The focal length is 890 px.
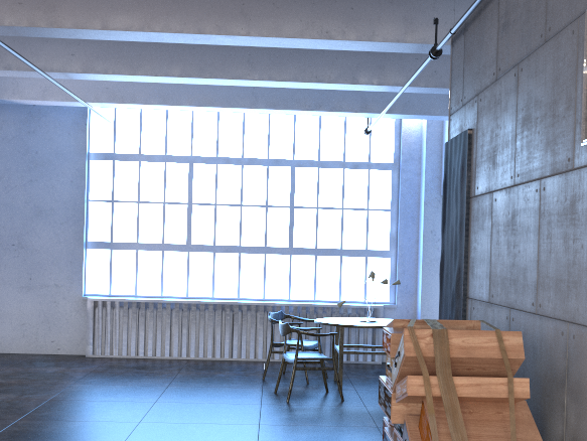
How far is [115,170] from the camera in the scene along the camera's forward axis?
1340 centimetres

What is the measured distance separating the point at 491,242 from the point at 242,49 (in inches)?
199

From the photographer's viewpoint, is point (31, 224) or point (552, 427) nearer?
point (552, 427)

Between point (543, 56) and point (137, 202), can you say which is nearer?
point (543, 56)

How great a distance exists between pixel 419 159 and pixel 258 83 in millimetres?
4177

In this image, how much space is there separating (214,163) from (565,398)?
9.86 metres

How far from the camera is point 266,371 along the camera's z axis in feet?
36.5

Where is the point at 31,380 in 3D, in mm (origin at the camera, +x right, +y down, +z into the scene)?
(-3106, 1898, 10612)

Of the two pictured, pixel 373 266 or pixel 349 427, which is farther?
pixel 373 266

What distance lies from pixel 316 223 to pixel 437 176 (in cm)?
193

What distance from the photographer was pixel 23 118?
13.3 metres

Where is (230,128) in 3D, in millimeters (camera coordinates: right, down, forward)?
(-947, -1374, 13459)

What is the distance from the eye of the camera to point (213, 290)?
13359 mm

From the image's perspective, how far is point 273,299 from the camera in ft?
43.9

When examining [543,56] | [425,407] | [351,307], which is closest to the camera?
[425,407]

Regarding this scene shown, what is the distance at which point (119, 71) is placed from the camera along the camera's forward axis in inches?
384

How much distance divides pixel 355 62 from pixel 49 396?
487 centimetres

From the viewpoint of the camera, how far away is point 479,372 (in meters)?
3.89

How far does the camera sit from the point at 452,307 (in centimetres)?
641

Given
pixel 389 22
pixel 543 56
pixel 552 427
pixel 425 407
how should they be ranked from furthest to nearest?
pixel 389 22 > pixel 543 56 > pixel 552 427 > pixel 425 407

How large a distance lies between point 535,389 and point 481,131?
204 cm

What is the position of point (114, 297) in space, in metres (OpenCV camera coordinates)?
(-2.64, 1.14, 13.18)

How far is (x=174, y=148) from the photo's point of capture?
13428 millimetres
